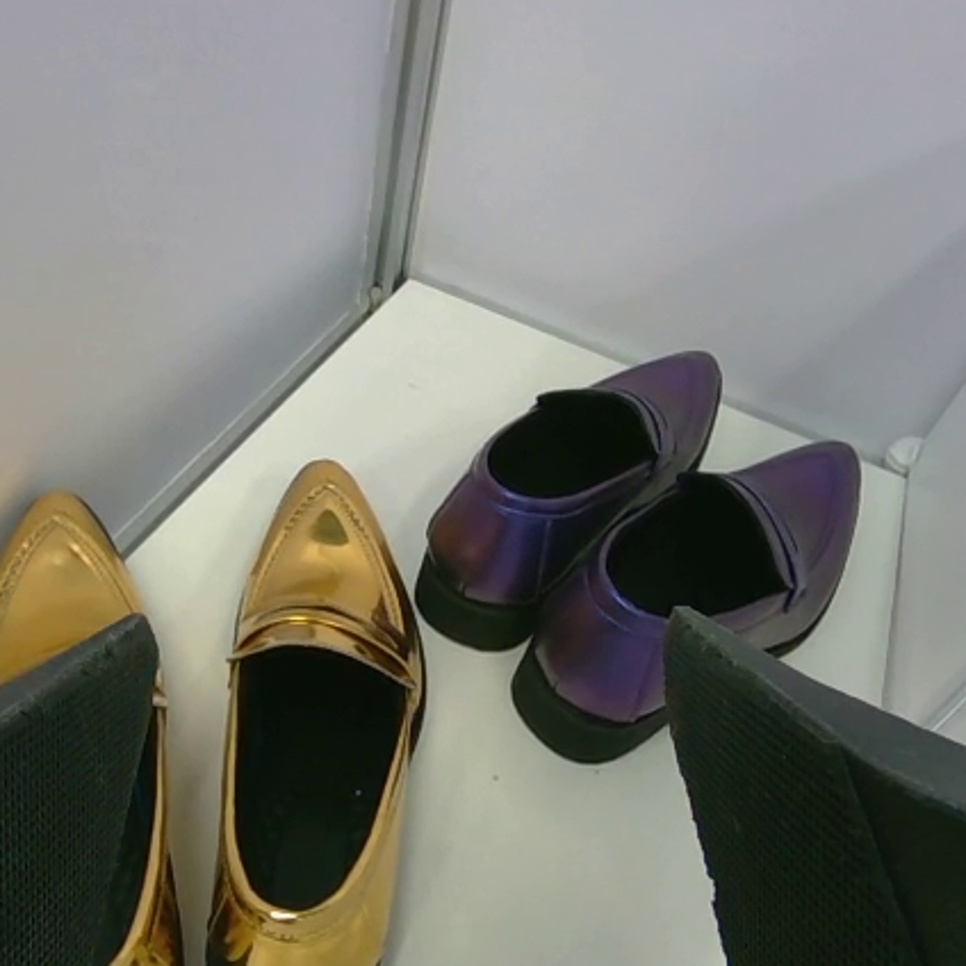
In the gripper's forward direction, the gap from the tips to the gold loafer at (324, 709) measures 9.6 cm.
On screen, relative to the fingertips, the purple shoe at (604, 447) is higher.
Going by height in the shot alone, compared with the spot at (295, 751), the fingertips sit higher.
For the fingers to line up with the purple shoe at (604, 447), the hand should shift 11.1 cm to the right.
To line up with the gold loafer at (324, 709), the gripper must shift left.
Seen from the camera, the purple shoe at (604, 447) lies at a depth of 49.8 cm.
